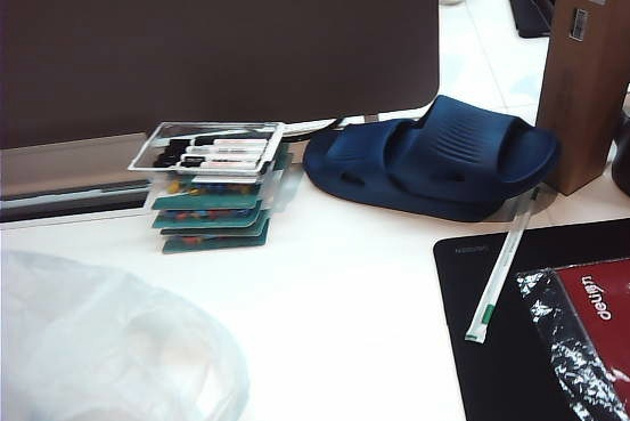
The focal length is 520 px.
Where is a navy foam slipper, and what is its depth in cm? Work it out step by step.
Position in the image: (438, 155)
Endpoints: (420, 213), (442, 94)
Size in the image = √((442 - 420)² + (213 - 94)²) = 121 px
True size ≈ 13.7 cm
Depth = focal length · true size / size in the image = 520 · 13.7 / 121 = 58.9 cm
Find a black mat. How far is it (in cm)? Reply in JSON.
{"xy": [518, 375], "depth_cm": 47.3}
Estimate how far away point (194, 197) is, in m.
0.638
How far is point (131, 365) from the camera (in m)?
0.465
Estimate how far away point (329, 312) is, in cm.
55.1
